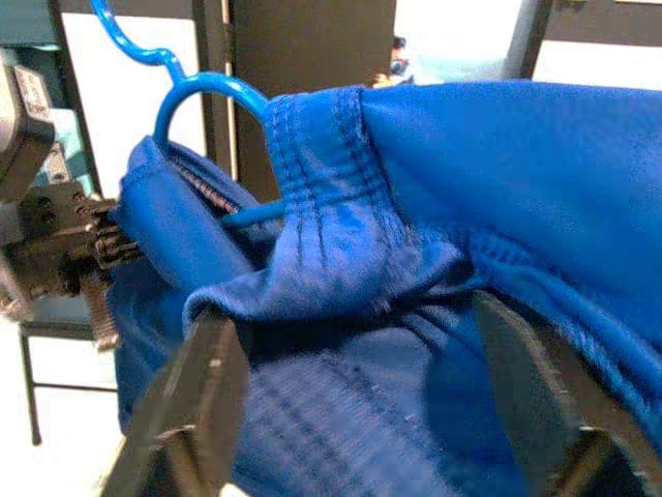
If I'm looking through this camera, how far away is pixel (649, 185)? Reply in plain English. From the lens, pixel (649, 185) is about 78 mm away.
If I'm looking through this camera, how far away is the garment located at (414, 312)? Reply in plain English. From the lens, the garment located at (414, 312) is about 122 mm away.
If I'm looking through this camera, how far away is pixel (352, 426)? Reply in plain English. From the lens, pixel (352, 426) is about 100 mm away.
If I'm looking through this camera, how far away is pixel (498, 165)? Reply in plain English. From the lens, pixel (498, 165) is about 99 mm away.
